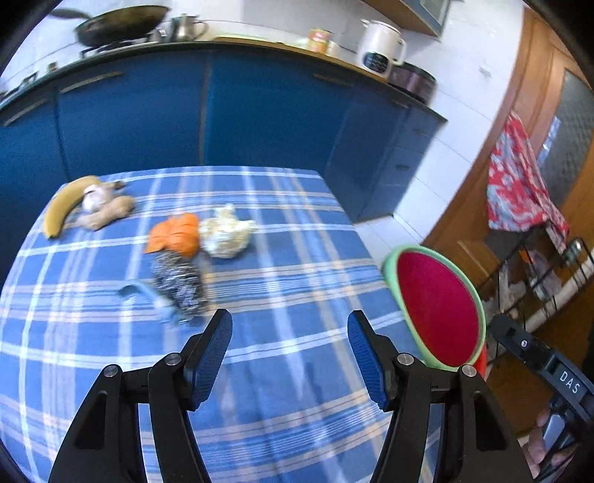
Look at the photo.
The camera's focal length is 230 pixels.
Q: Which is closer to where the photo was taken from, pixel (355, 98) or the bin at (438, 312)?
A) pixel (355, 98)
B) the bin at (438, 312)
A: B
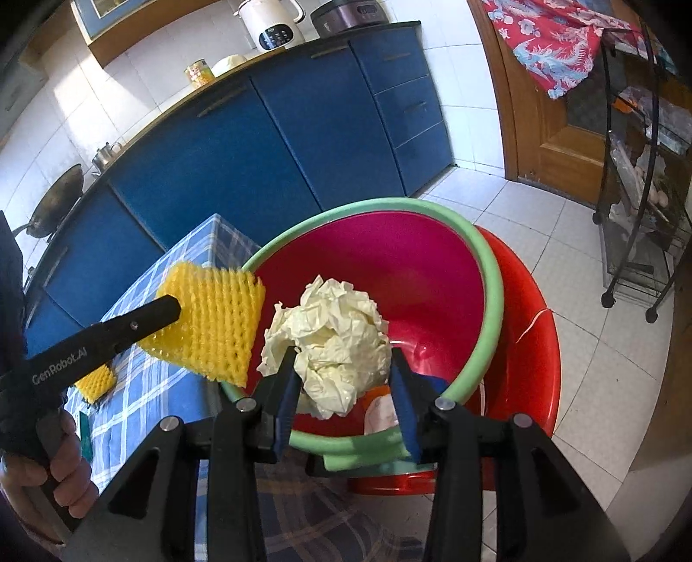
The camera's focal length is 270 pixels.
Q: Which is closer to where the photo was taken from, the crumpled paper ball at (333, 337) or pixel (398, 429)?
A) the crumpled paper ball at (333, 337)
B) pixel (398, 429)
A: A
